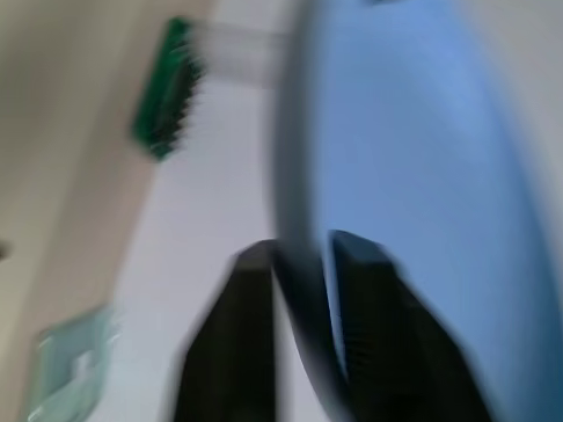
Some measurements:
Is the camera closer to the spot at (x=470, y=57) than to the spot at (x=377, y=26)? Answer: No
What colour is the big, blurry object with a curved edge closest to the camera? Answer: The big curved object is blue.
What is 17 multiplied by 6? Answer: 17 multiplied by 6 is 102.
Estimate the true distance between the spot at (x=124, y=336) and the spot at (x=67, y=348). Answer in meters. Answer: About 0.106 m
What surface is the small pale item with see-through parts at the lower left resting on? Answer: A white surface
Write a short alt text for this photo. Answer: Blurry wrist-camera close-up above a tabletop
